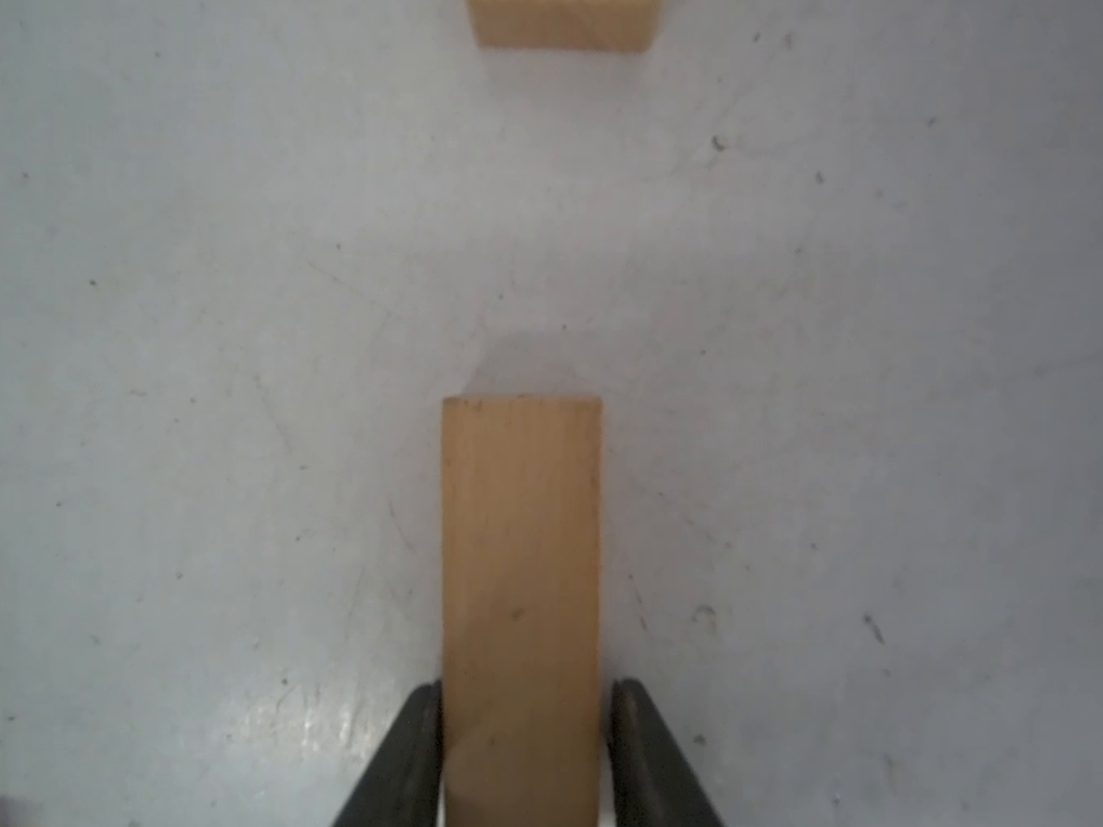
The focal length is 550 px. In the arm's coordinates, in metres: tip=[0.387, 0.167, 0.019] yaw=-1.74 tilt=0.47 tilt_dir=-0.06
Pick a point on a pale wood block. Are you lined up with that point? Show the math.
Pale wood block: at (490, 738)
Spot straight below the gripper: (530, 712)
Offset right in the image ≈ -0.005 m
Offset up in the image ≈ 0.003 m
Image right, in the arm's axes = (cos(yaw), sin(yaw)) = (cos(-1.74), sin(-1.74)) = (-0.168, -0.986)
Image up, in the arm's axes = (-sin(yaw), cos(yaw)) = (0.986, -0.168)
Move = offset right * image right + offset up * image up = -0.005 * (-0.168, -0.986) + 0.003 * (0.986, -0.168) = (0.004, 0.004) m
New position = tip + move = (0.387, 0.167) + (0.004, 0.004) = (0.391, 0.171) m
Distance to move = sqrt(0.004^2 + 0.004^2) = 0.006 m
Lined up (within 0.02 m)? 0.006 < 0.02, so yes
